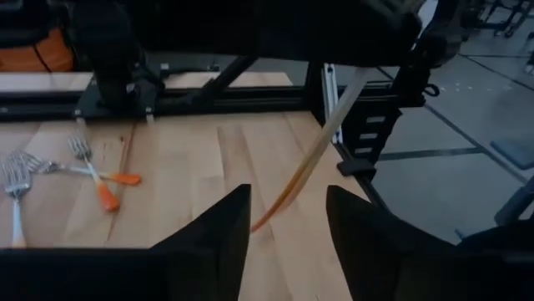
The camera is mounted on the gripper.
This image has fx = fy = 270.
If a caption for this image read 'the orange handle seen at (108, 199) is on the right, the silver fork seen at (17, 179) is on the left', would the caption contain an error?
no
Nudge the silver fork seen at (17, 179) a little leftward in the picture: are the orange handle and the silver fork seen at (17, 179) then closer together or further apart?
further apart
